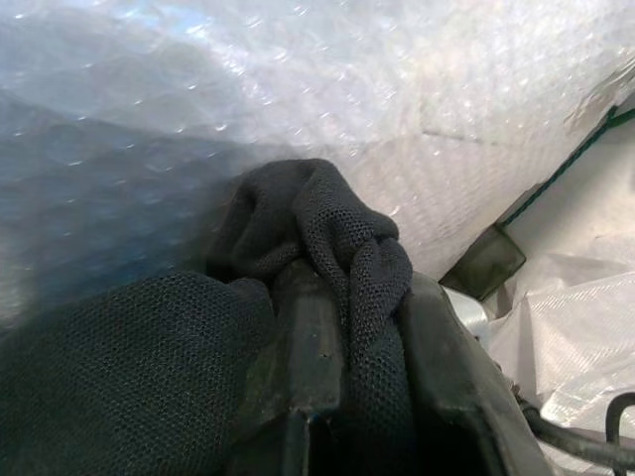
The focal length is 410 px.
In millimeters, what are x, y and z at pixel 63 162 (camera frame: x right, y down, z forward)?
(-51, -15, 80)

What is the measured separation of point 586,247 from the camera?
396 millimetres

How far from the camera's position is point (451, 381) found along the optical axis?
0.06 m

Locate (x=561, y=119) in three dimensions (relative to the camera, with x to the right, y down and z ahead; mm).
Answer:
(124, -61, 205)

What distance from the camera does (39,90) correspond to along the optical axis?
2.73 inches

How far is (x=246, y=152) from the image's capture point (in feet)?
0.33

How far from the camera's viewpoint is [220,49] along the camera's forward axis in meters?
0.08

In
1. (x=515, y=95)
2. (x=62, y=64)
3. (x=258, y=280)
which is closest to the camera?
(x=62, y=64)

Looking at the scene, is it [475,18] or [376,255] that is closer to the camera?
[376,255]

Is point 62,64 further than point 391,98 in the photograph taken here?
No

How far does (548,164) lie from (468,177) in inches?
4.96

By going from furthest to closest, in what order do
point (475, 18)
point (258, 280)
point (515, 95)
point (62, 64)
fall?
point (515, 95), point (475, 18), point (258, 280), point (62, 64)

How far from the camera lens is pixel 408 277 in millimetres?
74

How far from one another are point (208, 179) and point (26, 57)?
0.04m

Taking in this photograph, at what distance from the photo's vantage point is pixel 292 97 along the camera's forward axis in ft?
0.32

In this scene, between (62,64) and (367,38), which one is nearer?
(62,64)

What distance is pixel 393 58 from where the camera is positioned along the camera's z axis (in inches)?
4.17

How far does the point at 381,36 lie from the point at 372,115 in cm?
2.2

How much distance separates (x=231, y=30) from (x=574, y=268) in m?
0.41

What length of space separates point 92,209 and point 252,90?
0.149ft

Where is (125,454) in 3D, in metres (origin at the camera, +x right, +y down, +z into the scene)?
(-0.032, 0.035, 0.065)

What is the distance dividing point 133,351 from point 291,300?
31 mm

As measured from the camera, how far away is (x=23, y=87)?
0.223ft
